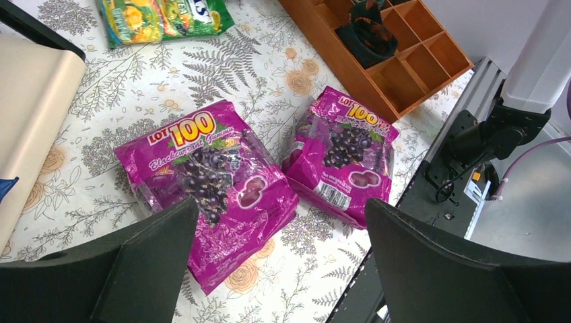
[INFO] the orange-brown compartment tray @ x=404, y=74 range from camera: 0.485 m
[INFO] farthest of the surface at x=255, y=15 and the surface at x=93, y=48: the surface at x=255, y=15
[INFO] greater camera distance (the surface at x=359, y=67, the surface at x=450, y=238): the surface at x=359, y=67
